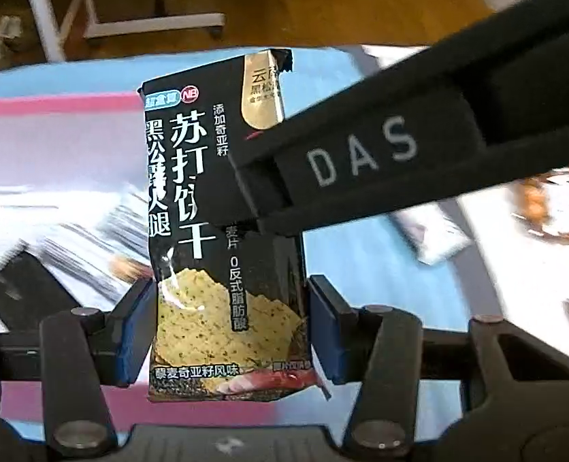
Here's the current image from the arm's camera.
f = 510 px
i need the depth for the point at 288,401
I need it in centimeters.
about 31.7 cm
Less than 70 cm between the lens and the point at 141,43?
no
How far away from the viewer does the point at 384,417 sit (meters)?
about 0.070 m
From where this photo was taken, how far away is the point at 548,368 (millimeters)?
about 82 mm
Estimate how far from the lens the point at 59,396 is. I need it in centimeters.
about 7.1 cm
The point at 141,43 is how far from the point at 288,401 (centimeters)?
about 118.5 cm
